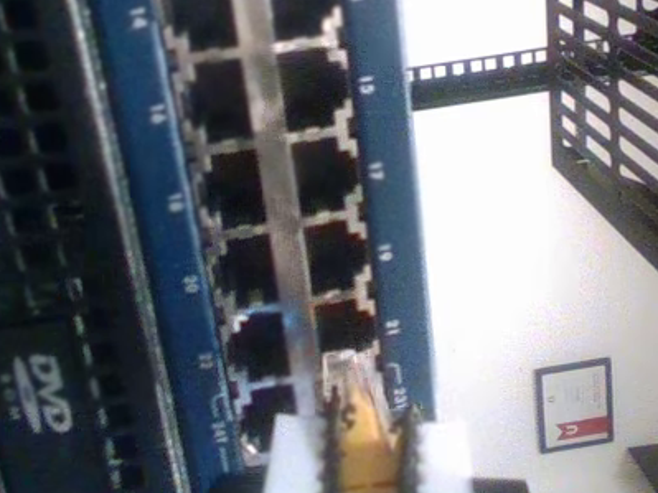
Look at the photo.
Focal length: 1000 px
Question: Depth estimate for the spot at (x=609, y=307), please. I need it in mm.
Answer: 4516 mm

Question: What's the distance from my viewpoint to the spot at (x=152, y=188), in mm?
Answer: 156 mm

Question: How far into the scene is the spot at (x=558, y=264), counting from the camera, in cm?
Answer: 435.9 cm

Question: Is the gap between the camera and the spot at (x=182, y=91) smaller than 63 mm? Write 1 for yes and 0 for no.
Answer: 0

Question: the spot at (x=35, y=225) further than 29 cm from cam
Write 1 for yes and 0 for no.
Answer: 0

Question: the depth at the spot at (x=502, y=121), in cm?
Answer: 406.3 cm

